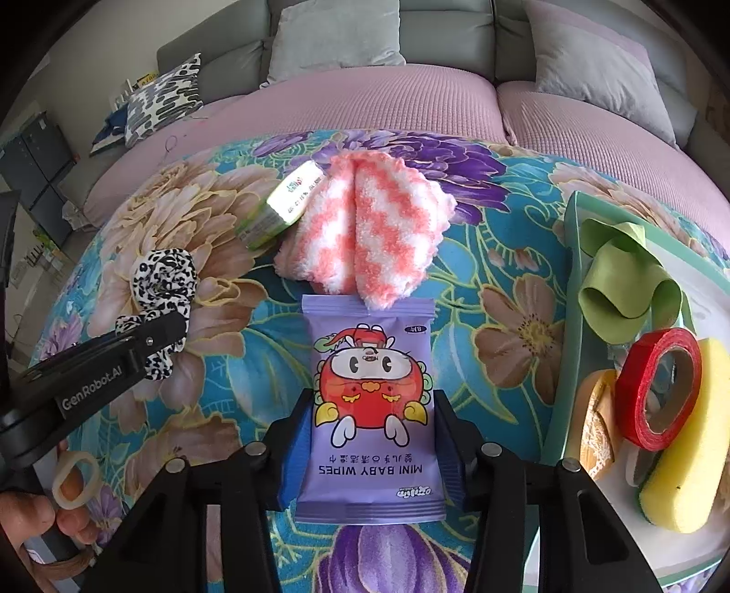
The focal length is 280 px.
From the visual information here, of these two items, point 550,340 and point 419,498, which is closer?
point 419,498

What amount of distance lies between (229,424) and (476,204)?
20.7cm

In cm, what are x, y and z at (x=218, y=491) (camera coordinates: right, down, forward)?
(-4.4, 4.9, 6.2)

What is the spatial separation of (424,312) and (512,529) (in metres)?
0.10

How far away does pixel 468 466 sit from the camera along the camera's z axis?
0.07m

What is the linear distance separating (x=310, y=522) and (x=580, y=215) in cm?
23.3

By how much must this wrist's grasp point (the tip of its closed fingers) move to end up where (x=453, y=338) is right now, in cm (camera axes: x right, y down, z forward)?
(4.0, -2.9, 0.4)

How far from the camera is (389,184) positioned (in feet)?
0.43

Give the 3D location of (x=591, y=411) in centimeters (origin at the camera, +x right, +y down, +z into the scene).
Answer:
(8.0, 3.2, 7.4)

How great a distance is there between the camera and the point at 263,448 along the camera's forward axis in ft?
0.25

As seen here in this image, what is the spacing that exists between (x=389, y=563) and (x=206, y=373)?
138 millimetres

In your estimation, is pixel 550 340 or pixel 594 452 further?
pixel 550 340

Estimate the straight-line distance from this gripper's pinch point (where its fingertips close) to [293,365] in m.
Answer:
0.04

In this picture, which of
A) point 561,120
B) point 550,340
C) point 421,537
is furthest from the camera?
point 561,120

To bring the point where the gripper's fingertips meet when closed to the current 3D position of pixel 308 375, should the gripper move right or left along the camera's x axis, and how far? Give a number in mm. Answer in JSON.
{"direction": "left", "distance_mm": 31}

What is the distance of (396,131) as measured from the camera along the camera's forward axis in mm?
254

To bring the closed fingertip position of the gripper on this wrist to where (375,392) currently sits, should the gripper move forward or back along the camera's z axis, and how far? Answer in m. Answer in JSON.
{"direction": "back", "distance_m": 0.024}

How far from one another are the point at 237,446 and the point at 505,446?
5.05 inches

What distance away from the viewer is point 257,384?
5.27 inches

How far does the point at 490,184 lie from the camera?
0.604 ft

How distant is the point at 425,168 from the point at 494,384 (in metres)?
0.18

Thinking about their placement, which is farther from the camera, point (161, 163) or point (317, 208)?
point (161, 163)

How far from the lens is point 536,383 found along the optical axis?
115mm

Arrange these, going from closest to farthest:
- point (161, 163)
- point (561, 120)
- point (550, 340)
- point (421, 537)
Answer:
1. point (421, 537)
2. point (550, 340)
3. point (561, 120)
4. point (161, 163)

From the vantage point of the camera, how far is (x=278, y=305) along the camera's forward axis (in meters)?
0.15

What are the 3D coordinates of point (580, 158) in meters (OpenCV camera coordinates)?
(0.268, -0.208, 0.235)

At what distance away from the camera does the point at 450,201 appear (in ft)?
0.46
